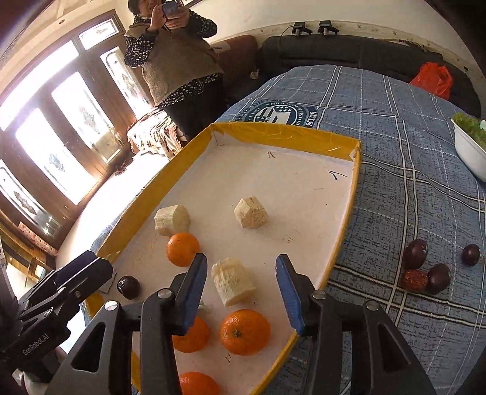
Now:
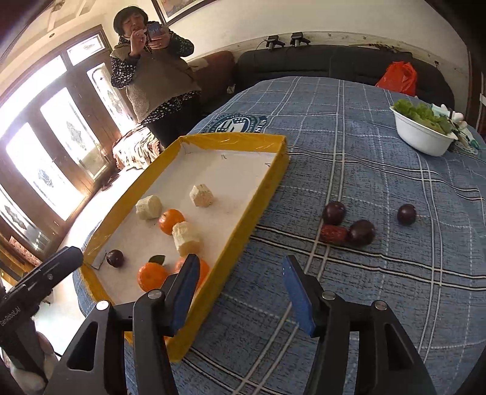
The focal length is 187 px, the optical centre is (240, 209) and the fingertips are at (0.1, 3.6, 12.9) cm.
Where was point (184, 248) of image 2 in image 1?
[233, 301]
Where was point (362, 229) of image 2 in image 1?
[440, 276]
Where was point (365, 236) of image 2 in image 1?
[442, 283]
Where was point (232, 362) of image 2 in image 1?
out of view
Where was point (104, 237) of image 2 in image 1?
[114, 253]
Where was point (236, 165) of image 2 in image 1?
[291, 169]
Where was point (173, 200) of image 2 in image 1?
[206, 213]
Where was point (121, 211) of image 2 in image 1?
[133, 220]
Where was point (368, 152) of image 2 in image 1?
[434, 171]
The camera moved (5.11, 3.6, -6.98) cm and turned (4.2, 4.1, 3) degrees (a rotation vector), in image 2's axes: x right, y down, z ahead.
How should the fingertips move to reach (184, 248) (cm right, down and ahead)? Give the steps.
In image 1: (233, 301)
Lens distortion: small
Without the rotation = (233, 301) rotated by (-4.2, -4.1, -3) degrees = (224, 320)
Shift in y = 320 - 248 = 72 px
Pixels from centre = 320 - 209 = 111 px
Depth = (focal length · move down - pixels from centre · move ahead) / shift = (187 · 3.6 - 111 · (-6.98)) / 72 = (673.2 - (-774.78)) / 72 = 1447.98 / 72 = 20.1 cm
Right of the camera ≈ -6.3 cm
Down from the camera ≈ 4.3 cm
From the fingertips = (right, down, depth) - fingertips = (-6.3, 4.3, 20.1) - (0.1, 3.6, 12.9) = (-6.4, 0.7, 7.2) cm
Would the fingertips close on that exact spot? no
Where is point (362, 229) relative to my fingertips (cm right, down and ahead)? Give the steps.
In image 1: (440, 276)
Lens distortion: too large to triangulate
Estimated depth ≈ 15.5 cm
Right of the camera ≈ 12.1 cm
Down from the camera ≈ 2.0 cm
From the fingertips = (right, down, depth) - fingertips = (12.1, 2.0, 15.5) - (0.1, 3.6, 12.9) = (12.0, -1.6, 2.6) cm
Would the fingertips close on that exact spot? no
